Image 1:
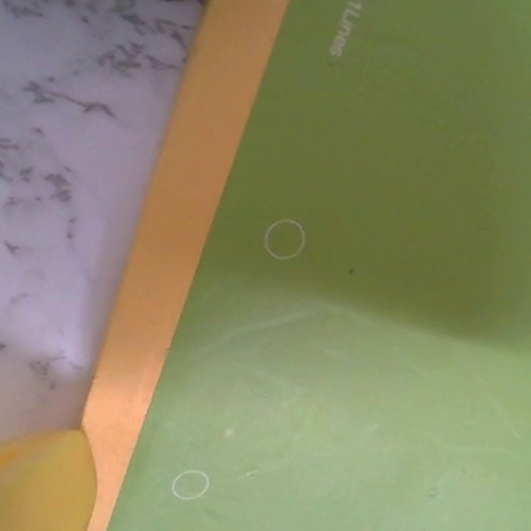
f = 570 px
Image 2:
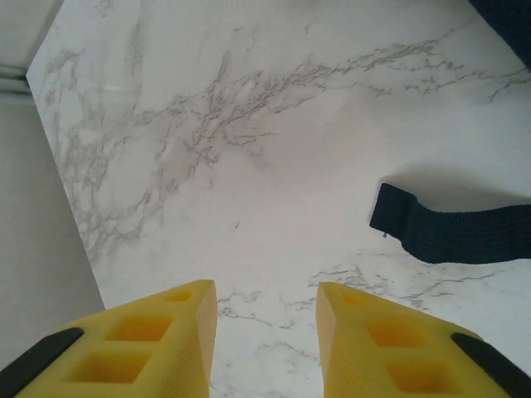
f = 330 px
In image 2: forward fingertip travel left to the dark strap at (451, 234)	2.2 inches
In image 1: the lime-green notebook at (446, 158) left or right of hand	Right
